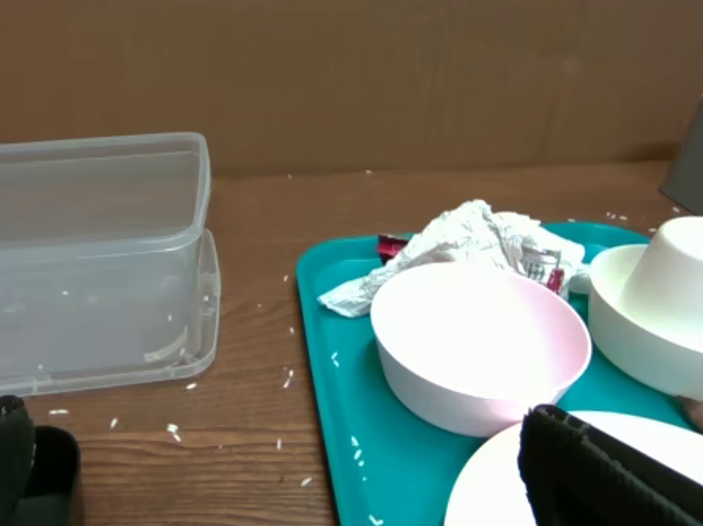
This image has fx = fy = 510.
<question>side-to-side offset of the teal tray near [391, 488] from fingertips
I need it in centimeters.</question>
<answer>Looks like 5.8 cm to the right.</answer>
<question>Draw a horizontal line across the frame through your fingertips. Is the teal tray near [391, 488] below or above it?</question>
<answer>In the frame, the teal tray near [391, 488] is below the fingertips.</answer>
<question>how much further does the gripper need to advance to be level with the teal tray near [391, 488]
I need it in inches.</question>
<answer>The teal tray near [391, 488] is 4.2 in ahead.</answer>
